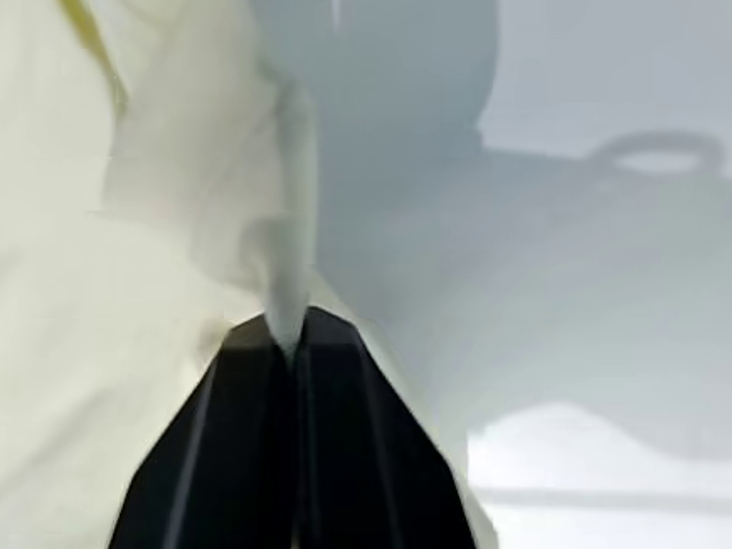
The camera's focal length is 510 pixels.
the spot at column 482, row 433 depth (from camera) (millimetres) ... 155
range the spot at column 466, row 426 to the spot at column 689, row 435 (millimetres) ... 59
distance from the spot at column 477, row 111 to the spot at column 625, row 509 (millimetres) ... 122
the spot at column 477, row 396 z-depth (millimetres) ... 155
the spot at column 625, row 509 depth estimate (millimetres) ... 146
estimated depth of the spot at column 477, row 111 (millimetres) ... 157
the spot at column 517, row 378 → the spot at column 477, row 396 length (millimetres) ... 13
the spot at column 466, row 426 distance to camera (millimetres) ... 155
